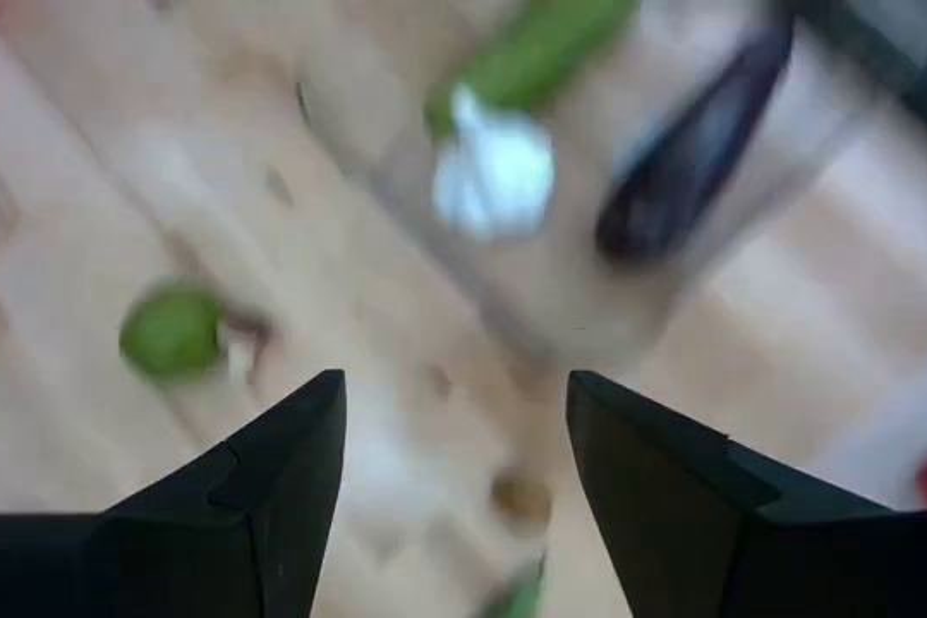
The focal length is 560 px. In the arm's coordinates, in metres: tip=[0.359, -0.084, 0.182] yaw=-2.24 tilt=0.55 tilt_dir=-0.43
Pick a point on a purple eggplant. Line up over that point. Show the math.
Purple eggplant: at (658, 203)
Going straight down, the gripper lands at: (491, 403)
Error right in the image ≈ 0.080 m
Error up in the image ≈ 0.092 m
Image right, in the arm's axes = (cos(yaw), sin(yaw)) = (cos(-2.24), sin(-2.24)) = (-0.620, -0.784)
Image up, in the arm's axes = (-sin(yaw), cos(yaw)) = (0.784, -0.620)
Move = error right × image right + error up × image up = 0.080 × (-0.620, -0.784) + 0.092 × (0.784, -0.620) = (0.023, -0.120) m
New position = tip + move = (0.359, -0.084) + (0.023, -0.120) = (0.382, -0.204) m
Distance to move = √(0.023² + (-0.120)²) = 0.122 m
Lined up before the move (within 0.02 m)? 0.122 ≥ 0.02, so no
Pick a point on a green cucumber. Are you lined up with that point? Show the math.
Green cucumber: at (517, 74)
Going straight down, the gripper lands at: (491, 403)
Error right in the image ≈ 0.017 m
Error up in the image ≈ 0.159 m
Image right, in the arm's axes = (cos(yaw), sin(yaw)) = (cos(-2.24), sin(-2.24)) = (-0.620, -0.784)
Image up, in the arm's axes = (-sin(yaw), cos(yaw)) = (0.784, -0.620)
Move = error right × image right + error up × image up = 0.017 × (-0.620, -0.784) + 0.159 × (0.784, -0.620) = (0.114, -0.112) m
New position = tip + move = (0.359, -0.084) + (0.114, -0.112) = (0.473, -0.196) m
Distance to move = √(0.114² + (-0.112)²) = 0.160 m
Lined up (within 0.02 m)? 0.160 ≥ 0.02, so no
